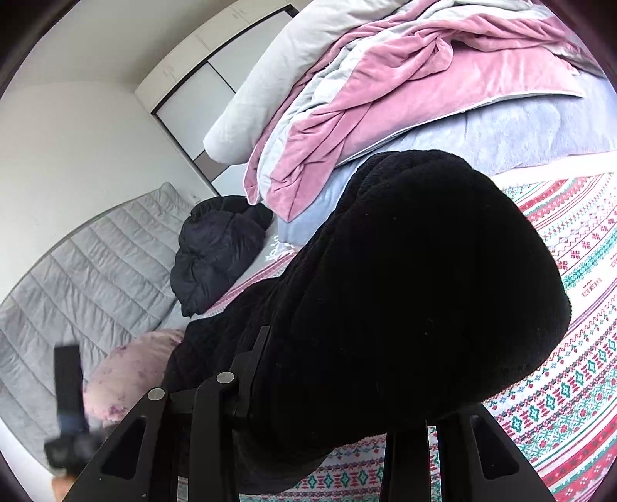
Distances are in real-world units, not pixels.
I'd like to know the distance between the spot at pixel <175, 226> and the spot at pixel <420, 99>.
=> The straight-line distance between the spot at pixel <175, 226> and the spot at pixel <420, 99> is 1.342 m.
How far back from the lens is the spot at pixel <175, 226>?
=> Looking through the camera, the spot at pixel <175, 226> is about 1.214 m away.
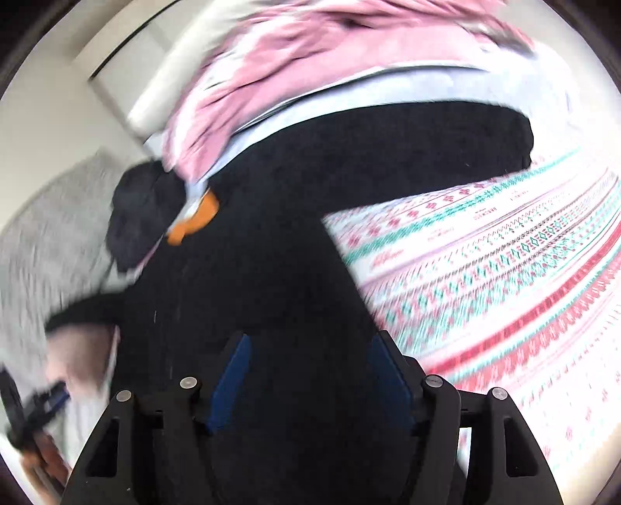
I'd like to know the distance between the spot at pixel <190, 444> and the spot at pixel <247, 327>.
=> The straight-line distance between the spot at pixel <190, 444> and the spot at pixel <247, 327> is 0.242 m.
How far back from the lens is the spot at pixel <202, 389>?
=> Looking through the camera, the spot at pixel <202, 389> is about 0.071 m away.
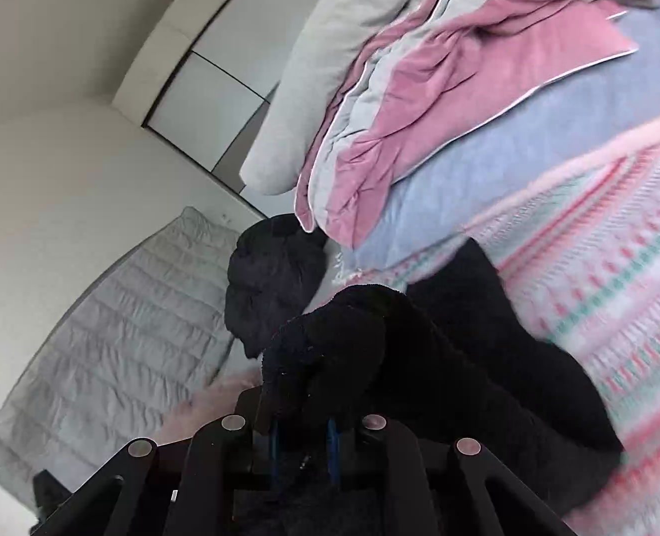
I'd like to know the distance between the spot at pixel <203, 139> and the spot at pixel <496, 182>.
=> The straight-line distance between the spot at pixel <203, 139> and the spot at pixel <496, 182> is 2.176 m.
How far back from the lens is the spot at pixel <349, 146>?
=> Looking through the camera, the spot at pixel <349, 146> is about 0.499 m away.
